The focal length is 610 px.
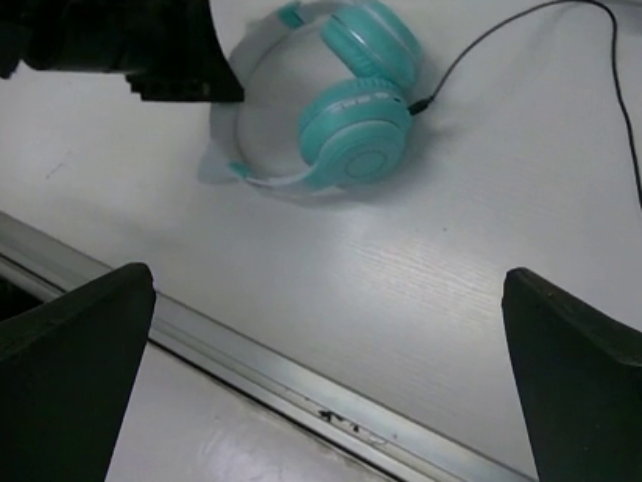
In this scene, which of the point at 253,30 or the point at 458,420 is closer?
the point at 458,420

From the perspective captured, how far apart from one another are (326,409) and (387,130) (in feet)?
0.697

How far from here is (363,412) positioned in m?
0.453

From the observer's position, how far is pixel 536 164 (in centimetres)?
44.1

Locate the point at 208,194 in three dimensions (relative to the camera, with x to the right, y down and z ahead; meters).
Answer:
(-0.104, -0.044, 0.567)

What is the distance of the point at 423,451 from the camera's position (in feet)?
1.403

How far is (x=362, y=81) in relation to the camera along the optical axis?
1.484 ft

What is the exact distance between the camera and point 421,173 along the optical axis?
47.9cm

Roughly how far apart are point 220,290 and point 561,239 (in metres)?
0.281

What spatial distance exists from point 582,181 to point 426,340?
0.521 feet

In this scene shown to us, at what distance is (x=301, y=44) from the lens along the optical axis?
1.854 feet

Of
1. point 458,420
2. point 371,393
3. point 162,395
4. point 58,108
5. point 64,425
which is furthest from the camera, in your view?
point 58,108

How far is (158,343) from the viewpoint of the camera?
54.9cm

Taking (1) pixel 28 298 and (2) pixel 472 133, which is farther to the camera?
(1) pixel 28 298

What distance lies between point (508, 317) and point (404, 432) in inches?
12.42

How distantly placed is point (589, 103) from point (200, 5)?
307 mm

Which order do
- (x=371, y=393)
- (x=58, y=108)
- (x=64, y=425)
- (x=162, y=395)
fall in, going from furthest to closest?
1. (x=58, y=108)
2. (x=162, y=395)
3. (x=371, y=393)
4. (x=64, y=425)

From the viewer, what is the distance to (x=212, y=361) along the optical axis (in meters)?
0.520

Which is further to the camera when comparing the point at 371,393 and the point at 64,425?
the point at 371,393

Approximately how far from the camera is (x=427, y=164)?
0.479 meters

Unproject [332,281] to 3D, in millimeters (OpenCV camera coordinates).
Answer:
(10, 32, 489)

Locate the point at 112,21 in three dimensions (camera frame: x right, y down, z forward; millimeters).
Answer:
(-140, -148, 409)

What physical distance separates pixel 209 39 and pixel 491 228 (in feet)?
0.901
